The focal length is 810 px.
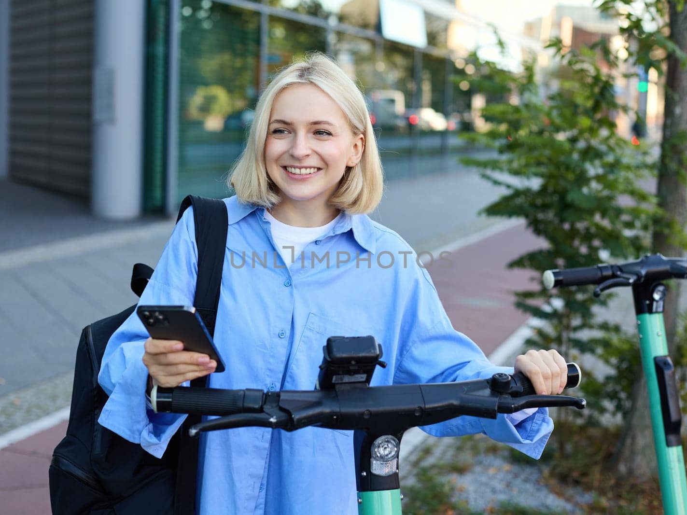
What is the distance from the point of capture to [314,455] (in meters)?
1.82

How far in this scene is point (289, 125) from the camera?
185cm

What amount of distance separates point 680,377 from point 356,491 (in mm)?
2864

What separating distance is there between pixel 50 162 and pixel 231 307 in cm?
1077

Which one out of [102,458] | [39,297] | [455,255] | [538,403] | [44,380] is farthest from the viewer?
[455,255]

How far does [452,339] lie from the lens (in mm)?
1859

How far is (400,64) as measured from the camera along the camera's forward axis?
1729 cm

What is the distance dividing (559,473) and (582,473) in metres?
0.12

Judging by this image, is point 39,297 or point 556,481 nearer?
point 556,481

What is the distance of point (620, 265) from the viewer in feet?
7.68

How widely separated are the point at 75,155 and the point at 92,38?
1638 mm

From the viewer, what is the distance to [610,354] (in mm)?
4053

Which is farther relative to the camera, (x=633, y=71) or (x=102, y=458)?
(x=633, y=71)

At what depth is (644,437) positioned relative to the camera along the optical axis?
13.1ft

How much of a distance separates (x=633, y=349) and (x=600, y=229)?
0.65 meters

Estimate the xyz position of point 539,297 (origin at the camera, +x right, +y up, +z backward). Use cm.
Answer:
(104, -21, -430)

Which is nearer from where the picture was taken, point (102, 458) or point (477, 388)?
point (477, 388)

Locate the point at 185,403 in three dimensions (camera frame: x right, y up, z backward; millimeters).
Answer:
(-265, -245, -1356)

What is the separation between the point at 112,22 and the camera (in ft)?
31.3

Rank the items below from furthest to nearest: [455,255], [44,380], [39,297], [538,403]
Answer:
[455,255] > [39,297] > [44,380] > [538,403]

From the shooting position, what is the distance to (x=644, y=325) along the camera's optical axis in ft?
7.82

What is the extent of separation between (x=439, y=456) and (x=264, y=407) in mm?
3240

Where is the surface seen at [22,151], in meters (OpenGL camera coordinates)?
(-4.89, 1.61, -12.30)
